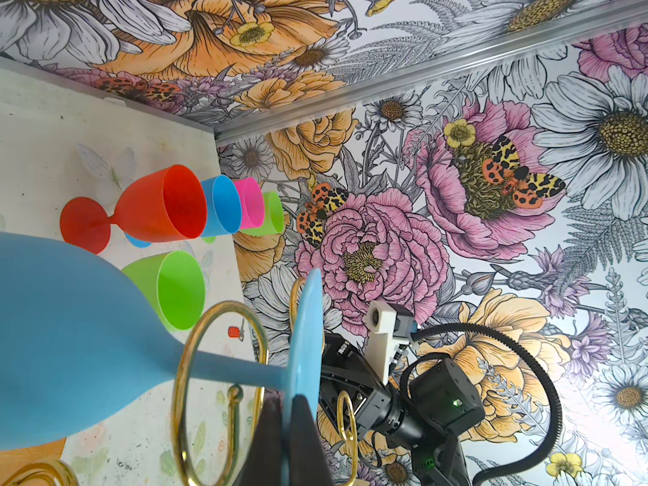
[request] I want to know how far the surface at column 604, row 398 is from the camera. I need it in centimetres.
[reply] Roughly 78.7 centimetres
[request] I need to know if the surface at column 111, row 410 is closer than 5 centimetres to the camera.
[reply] No
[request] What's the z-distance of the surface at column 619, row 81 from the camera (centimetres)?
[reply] Roughly 69.7 centimetres
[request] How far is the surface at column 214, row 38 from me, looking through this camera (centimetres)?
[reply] Roughly 43.5 centimetres
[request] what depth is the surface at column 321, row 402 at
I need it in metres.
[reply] Roughly 0.419 metres
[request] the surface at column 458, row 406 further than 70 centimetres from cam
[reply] No
